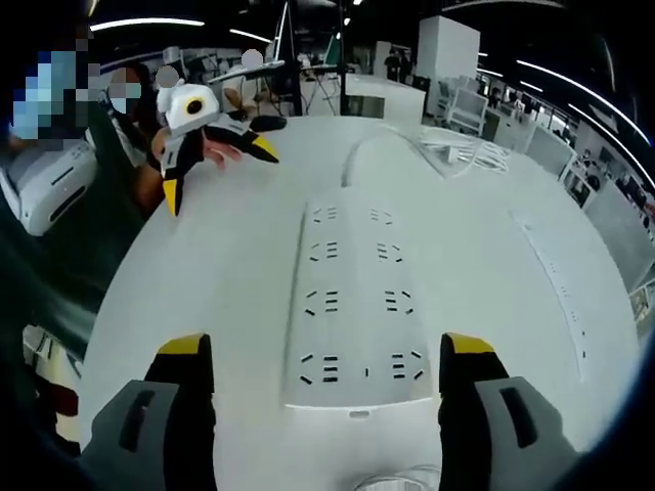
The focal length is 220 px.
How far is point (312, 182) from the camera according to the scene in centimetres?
30.2

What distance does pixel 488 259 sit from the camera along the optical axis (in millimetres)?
201

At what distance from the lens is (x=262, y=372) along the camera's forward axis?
0.133 m

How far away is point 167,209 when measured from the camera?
0.267 metres

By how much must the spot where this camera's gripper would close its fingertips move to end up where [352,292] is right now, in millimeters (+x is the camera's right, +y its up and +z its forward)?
(7, 24, 16)

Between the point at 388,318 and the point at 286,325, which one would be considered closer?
the point at 388,318

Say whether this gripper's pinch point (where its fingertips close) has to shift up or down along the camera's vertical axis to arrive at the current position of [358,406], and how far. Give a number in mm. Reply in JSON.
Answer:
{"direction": "down", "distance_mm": 29}

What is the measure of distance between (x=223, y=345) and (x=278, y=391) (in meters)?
0.057

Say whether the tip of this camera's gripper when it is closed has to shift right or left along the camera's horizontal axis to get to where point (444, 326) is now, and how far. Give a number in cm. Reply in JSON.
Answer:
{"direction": "right", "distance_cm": 9.0}

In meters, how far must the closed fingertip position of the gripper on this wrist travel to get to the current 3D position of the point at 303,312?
0.029

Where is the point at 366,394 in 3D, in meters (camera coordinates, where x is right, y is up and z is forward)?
(0.023, -0.080, 0.095)

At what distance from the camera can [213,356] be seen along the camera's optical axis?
13.8 cm

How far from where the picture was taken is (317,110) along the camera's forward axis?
165.8cm

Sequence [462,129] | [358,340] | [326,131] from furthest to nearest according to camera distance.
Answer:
[462,129]
[326,131]
[358,340]

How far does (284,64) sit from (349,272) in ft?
2.600

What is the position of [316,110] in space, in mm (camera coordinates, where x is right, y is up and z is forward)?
(-73, 1198, 1658)

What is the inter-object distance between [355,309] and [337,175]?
0.236 m

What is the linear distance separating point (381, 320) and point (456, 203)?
242mm

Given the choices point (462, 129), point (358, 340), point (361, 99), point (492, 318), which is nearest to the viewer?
point (358, 340)

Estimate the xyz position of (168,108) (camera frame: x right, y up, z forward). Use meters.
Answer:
(-0.222, 0.195, 0.200)

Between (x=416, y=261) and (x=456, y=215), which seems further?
(x=456, y=215)

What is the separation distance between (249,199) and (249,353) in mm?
199

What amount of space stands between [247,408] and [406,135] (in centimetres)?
58.6

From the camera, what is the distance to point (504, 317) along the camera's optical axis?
0.151m

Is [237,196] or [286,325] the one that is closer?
[286,325]

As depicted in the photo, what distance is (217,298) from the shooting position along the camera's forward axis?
0.174 m

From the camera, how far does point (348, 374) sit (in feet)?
0.343
